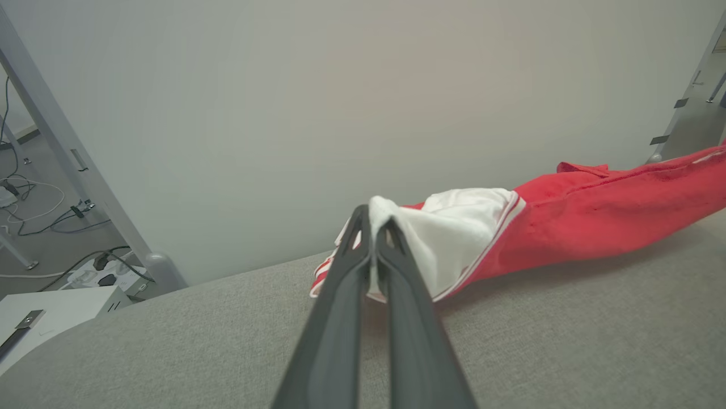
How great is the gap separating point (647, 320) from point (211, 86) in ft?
1.766

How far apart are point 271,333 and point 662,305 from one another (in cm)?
34.1

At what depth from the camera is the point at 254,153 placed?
43.8cm

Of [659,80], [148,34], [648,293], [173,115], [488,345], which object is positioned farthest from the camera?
[659,80]

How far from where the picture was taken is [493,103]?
1.561 ft

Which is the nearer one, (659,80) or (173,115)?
(173,115)

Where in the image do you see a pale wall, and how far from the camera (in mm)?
(340, 113), 433 mm

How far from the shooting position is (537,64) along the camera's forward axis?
0.454 metres

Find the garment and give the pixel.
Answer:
[454,238]

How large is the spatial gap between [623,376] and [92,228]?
154.3 centimetres

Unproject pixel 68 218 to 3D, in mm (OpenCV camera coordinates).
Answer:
(-1267, 108, 1128)

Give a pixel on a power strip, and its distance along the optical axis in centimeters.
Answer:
(110, 268), 80.1 centimeters

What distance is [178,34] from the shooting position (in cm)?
34.1

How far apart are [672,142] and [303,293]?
2.987ft

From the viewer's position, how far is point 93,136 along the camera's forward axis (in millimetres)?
382

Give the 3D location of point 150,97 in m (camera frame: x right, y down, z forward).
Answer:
(-0.294, -0.132, 0.371)

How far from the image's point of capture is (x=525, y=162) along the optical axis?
557 millimetres

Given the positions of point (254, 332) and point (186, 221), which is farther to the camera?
point (186, 221)

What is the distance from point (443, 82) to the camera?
43.9 cm

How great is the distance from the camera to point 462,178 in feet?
1.783
